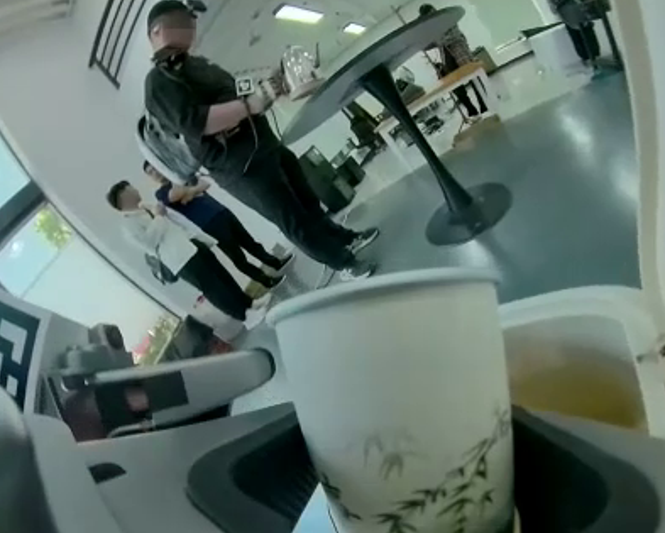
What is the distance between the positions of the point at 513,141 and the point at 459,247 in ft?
1.715

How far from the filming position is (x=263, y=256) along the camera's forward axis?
5.402 feet

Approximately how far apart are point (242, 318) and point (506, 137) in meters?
1.442

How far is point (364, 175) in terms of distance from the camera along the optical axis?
2.857 meters

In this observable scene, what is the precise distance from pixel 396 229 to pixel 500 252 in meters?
0.449

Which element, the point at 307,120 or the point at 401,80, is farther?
the point at 401,80

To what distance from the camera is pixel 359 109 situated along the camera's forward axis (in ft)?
10.685

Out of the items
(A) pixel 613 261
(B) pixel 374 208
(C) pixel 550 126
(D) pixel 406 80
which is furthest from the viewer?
(D) pixel 406 80

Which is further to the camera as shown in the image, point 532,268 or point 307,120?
point 307,120

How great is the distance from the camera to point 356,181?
2.798 m

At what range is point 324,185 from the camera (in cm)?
241.7

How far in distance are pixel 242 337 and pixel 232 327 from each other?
12.2cm

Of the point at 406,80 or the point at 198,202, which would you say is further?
the point at 406,80

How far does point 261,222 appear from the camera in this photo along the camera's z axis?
211.9cm

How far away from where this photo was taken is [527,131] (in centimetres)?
65.9

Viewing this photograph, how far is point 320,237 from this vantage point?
0.805 meters

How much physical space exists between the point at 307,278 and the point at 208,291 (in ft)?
1.693

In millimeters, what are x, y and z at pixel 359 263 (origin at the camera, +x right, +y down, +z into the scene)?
(81, -11, 783)

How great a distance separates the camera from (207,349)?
4.335 feet

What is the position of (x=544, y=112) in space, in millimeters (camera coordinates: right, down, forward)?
(727, -614, 664)

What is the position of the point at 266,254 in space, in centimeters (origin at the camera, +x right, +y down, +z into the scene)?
(-41.2, -7.5, 165.8)

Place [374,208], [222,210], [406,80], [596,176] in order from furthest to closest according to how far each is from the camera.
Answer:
[406,80] → [222,210] → [374,208] → [596,176]

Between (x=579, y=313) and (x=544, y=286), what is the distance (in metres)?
0.300
